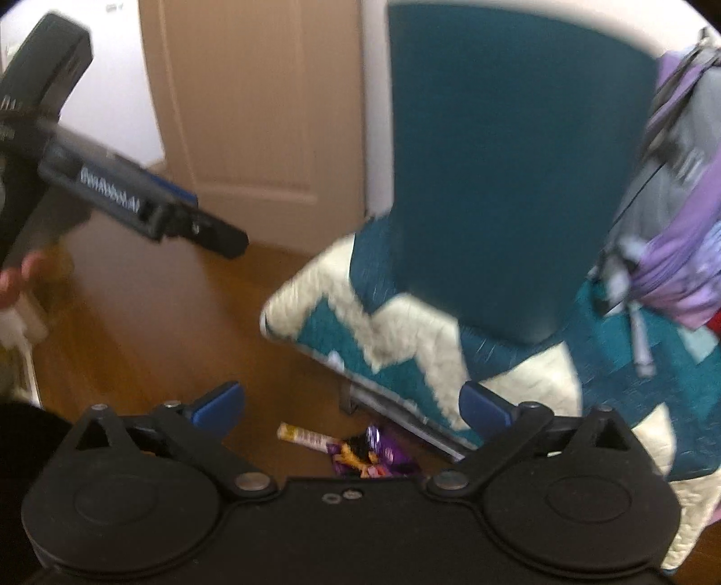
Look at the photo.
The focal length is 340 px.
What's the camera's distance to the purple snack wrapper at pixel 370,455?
About 58.8 cm.

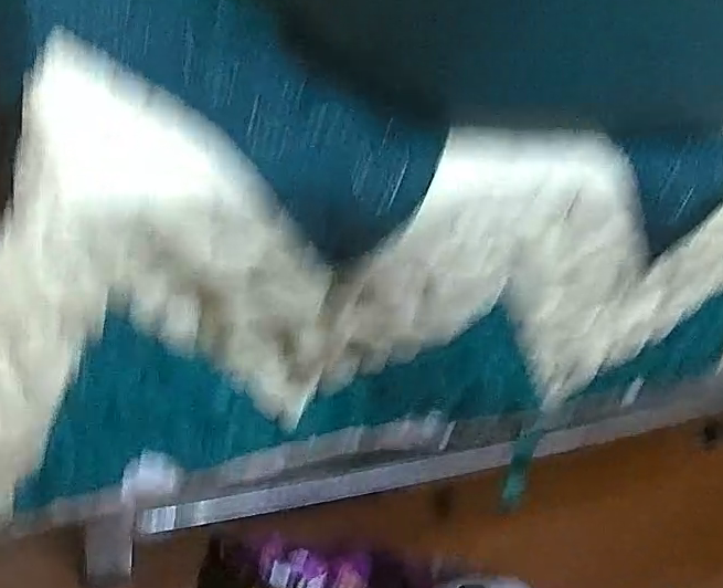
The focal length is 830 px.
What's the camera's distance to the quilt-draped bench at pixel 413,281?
About 28.6 cm.

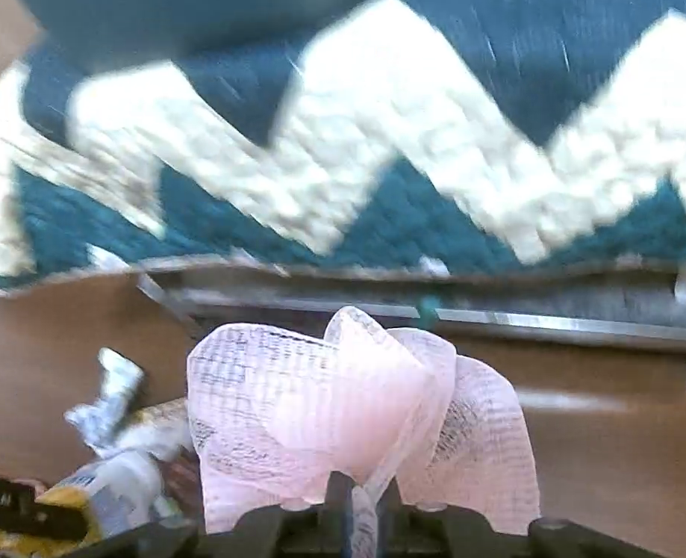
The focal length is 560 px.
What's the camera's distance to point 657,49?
About 21.3 cm.

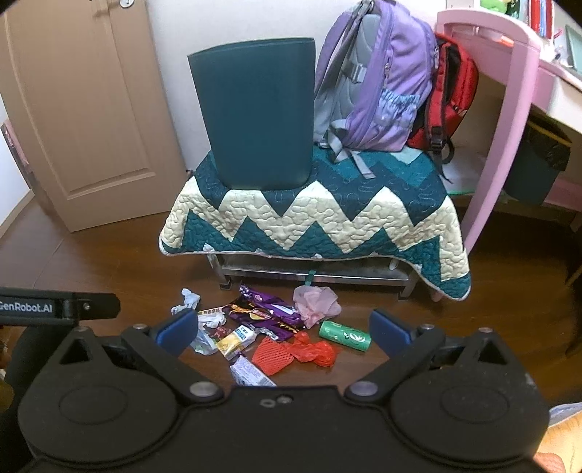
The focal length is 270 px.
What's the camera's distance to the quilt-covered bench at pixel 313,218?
About 55.3 cm.

